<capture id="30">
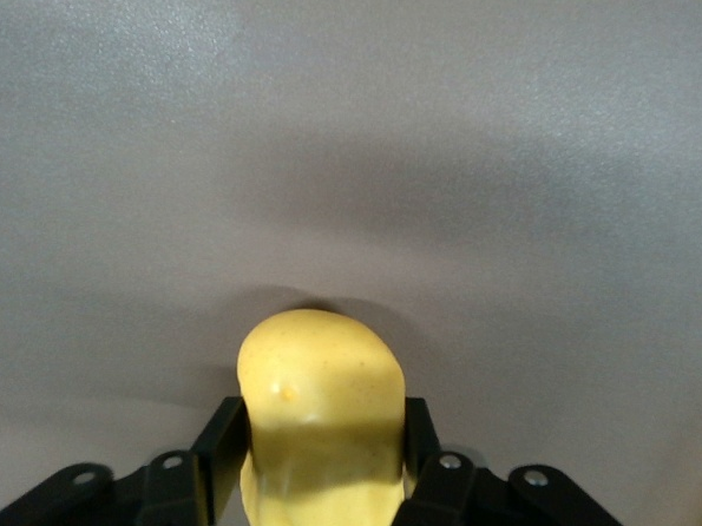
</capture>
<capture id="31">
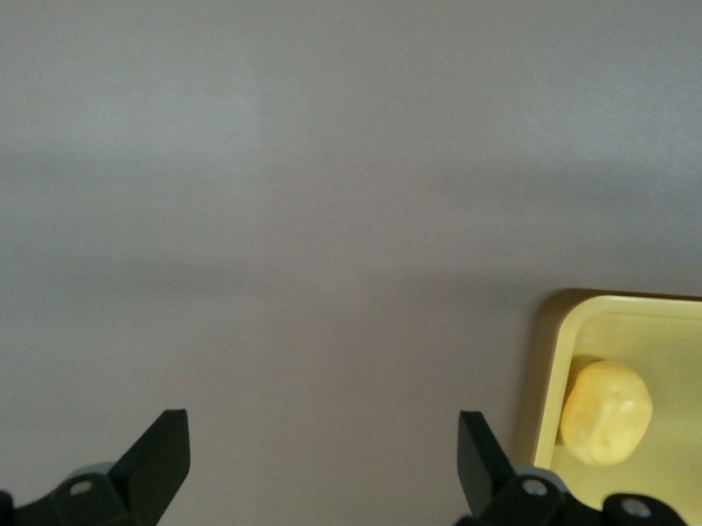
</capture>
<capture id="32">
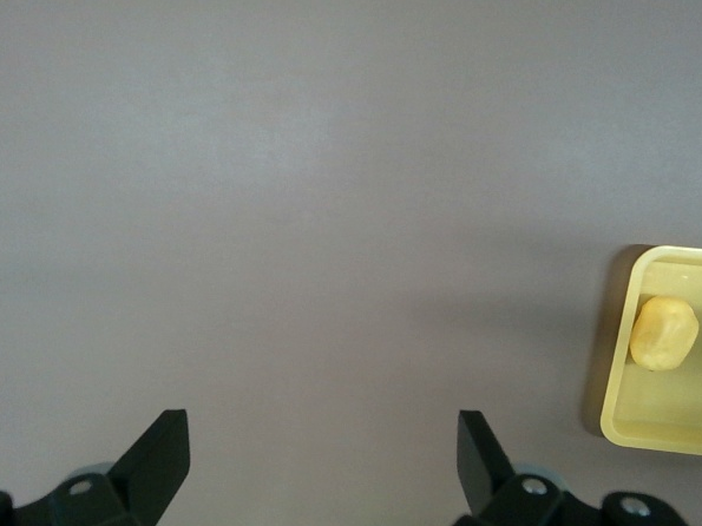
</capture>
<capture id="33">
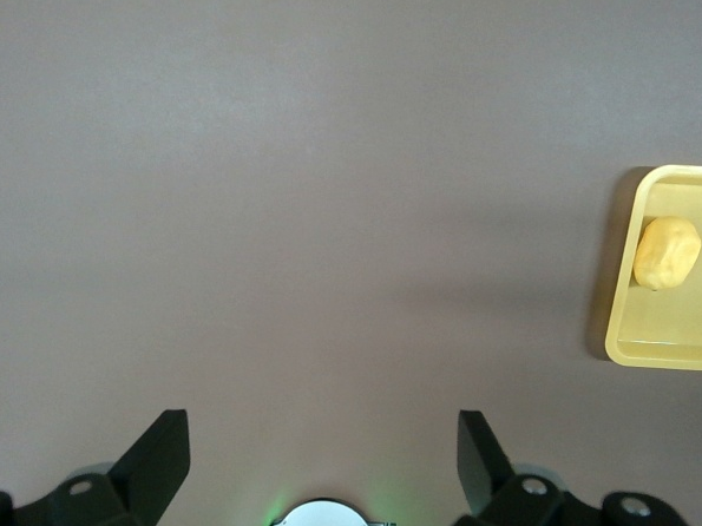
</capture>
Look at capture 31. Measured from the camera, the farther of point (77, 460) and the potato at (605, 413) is point (77, 460).
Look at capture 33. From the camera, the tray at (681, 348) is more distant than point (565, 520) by 19.8in.
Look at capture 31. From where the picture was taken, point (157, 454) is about 5.0in away.
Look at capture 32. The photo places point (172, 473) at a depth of 5.4in.
